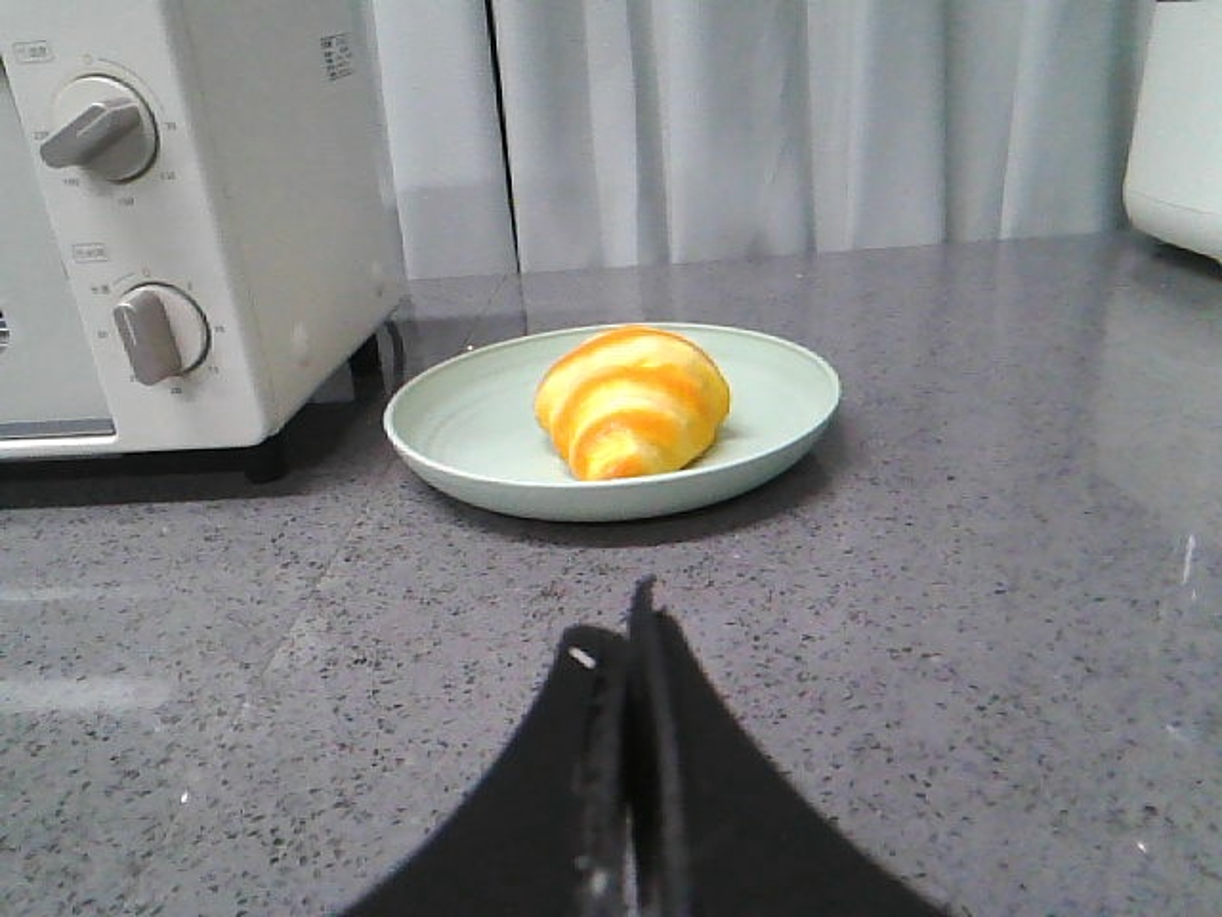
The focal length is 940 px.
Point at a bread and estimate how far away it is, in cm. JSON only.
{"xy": [634, 402], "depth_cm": 36.5}
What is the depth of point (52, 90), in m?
0.33
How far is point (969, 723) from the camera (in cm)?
24.3
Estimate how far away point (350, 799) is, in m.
0.23
